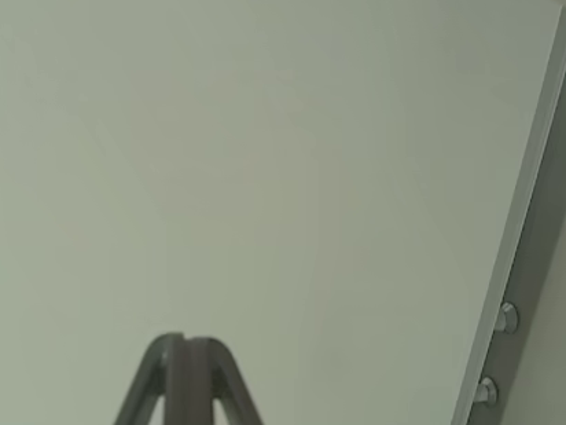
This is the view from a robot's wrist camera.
Euclidean distance the point at (454, 102) to the point at (467, 358) (inches) = 11.7
distance the point at (298, 290) to the point at (359, 306) (inches) = 2.8
the point at (467, 358) camera range (inches) = 31.5
camera-to-point at (495, 398) distance (inches) = 34.6
